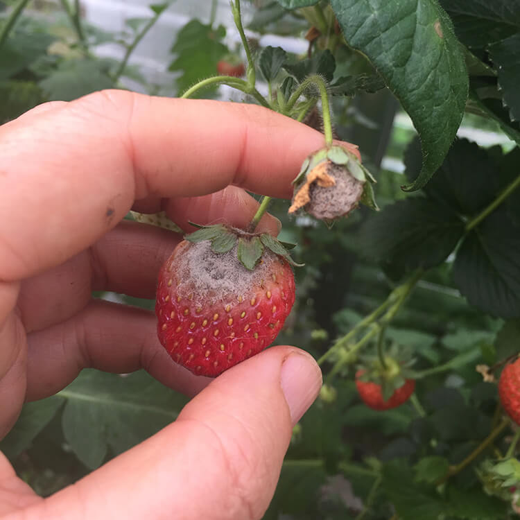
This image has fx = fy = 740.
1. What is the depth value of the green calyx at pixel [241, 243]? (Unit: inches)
Somewhere near 7.1 inches.
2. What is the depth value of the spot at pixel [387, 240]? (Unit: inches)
Somewhere near 9.7 inches.
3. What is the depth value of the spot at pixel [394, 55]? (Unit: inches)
Somewhere near 6.0 inches.
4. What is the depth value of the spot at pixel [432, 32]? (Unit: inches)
Somewhere near 6.1 inches.
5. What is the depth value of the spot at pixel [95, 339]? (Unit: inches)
Somewhere near 8.8 inches.
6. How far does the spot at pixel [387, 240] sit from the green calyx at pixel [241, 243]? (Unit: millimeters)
81 millimeters or so.
